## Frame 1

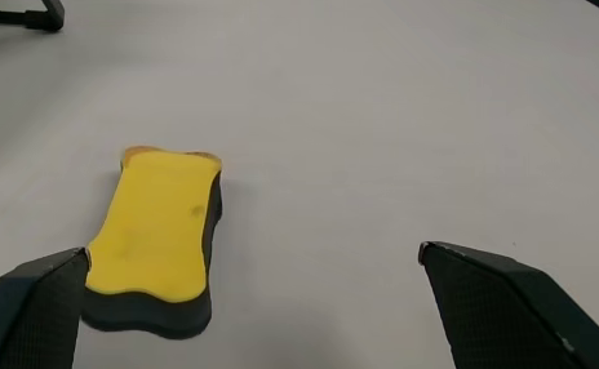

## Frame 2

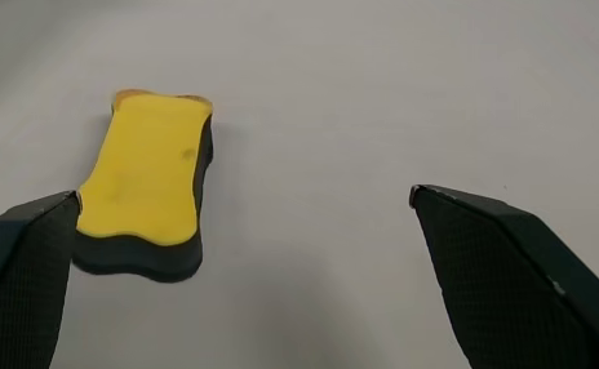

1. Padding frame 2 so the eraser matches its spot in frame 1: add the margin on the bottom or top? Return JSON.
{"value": "top"}
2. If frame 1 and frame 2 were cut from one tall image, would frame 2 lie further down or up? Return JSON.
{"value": "down"}
